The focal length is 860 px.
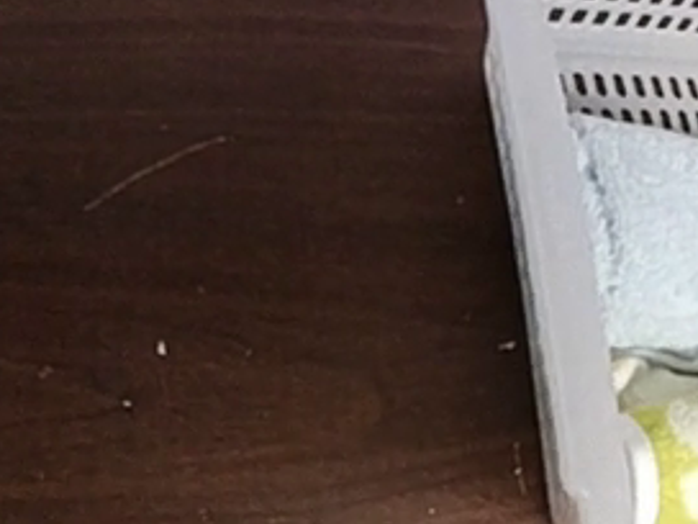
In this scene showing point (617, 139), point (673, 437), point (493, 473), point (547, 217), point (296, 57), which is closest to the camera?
point (547, 217)

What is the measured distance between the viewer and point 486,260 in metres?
0.313

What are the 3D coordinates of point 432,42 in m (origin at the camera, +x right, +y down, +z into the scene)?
(0.033, -0.086, 0.331)

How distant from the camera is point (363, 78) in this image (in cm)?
32.0

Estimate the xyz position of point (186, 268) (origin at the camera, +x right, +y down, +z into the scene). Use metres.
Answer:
(-0.055, 0.002, 0.288)

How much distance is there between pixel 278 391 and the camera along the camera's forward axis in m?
0.285

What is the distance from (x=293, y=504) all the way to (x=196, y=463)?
0.114 ft

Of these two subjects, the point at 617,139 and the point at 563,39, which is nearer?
the point at 617,139

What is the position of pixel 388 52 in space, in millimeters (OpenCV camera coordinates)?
(15, -80, 325)

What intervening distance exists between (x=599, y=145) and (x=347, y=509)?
14.4 cm

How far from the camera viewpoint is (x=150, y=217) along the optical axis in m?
0.289

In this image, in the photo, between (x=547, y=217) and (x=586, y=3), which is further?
(x=586, y=3)

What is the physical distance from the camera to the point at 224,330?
0.937 ft

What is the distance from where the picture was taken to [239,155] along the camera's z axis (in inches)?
11.88

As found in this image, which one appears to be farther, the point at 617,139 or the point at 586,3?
the point at 586,3

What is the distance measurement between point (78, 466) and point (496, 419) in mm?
144

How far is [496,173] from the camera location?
1.059ft

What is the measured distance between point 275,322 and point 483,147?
0.344 ft

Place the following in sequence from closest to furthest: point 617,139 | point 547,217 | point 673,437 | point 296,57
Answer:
point 547,217, point 673,437, point 617,139, point 296,57

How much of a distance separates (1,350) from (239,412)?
8.2cm

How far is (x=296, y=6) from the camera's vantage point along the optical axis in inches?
12.65

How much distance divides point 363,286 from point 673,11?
173 millimetres

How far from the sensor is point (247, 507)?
273 mm
